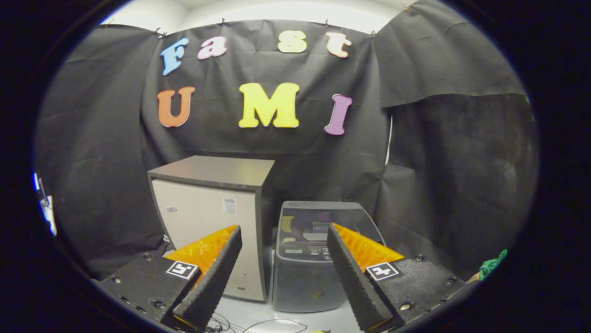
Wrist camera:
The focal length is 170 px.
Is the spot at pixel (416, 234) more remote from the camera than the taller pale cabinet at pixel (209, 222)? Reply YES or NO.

YES

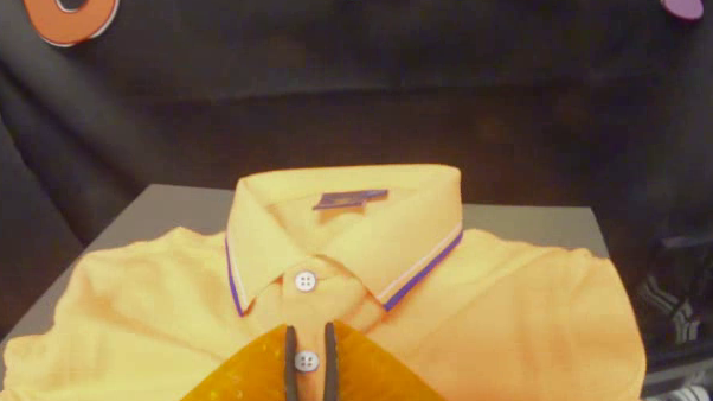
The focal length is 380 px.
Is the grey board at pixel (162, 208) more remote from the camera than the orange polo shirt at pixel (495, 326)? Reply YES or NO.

YES

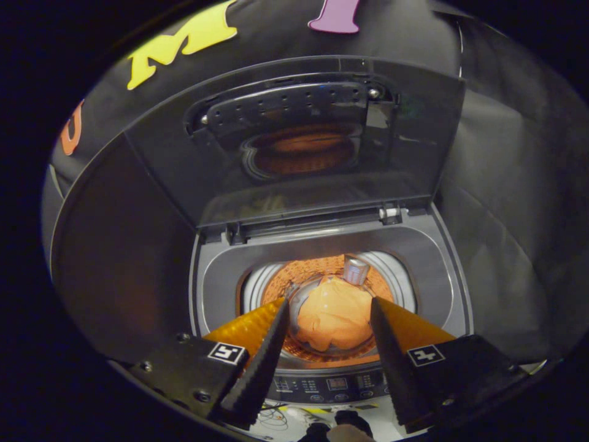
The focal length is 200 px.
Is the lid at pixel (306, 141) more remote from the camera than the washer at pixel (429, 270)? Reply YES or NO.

NO

